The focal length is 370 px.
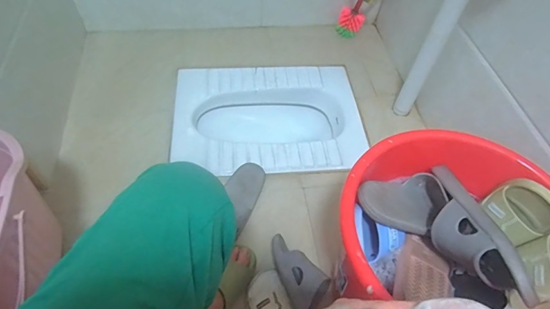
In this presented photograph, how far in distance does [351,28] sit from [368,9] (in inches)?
4.04

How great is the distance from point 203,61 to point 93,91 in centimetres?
34.0

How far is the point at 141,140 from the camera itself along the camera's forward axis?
1.029m

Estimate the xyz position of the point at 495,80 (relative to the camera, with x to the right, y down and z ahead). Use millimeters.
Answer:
(481, -161, 795)

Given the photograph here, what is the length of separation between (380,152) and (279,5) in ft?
2.830

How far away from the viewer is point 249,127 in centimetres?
116.3

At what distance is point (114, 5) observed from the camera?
1188 millimetres

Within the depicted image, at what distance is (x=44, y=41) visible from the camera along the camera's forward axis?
1016mm

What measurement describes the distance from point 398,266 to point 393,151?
18.1cm

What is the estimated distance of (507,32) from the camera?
0.751m

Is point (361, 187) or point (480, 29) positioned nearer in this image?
point (361, 187)

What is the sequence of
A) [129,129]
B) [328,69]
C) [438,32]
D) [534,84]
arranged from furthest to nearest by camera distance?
1. [328,69]
2. [129,129]
3. [438,32]
4. [534,84]

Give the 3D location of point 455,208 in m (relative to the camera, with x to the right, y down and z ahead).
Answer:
(0.266, 0.079, 0.537)

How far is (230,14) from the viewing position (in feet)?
4.203

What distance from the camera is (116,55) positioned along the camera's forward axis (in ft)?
3.701

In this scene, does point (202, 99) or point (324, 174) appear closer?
point (324, 174)

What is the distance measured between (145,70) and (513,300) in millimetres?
1063

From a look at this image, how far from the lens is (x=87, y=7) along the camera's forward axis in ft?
3.755

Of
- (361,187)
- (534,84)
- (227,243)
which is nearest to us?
(227,243)

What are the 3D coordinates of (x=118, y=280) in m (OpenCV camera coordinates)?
(-0.142, 0.115, 0.331)

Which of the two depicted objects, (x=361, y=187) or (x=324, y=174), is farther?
(x=324, y=174)

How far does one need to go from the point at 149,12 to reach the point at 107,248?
3.660 ft

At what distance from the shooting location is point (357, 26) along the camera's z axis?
1.273 m
